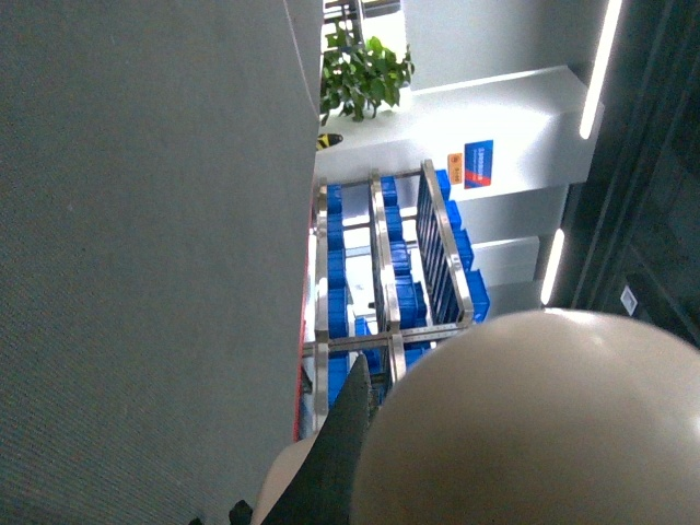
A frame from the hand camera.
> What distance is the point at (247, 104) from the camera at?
25.5 inches
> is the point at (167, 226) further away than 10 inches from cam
yes
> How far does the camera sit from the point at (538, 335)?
3.1 inches
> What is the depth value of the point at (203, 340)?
15.4 inches
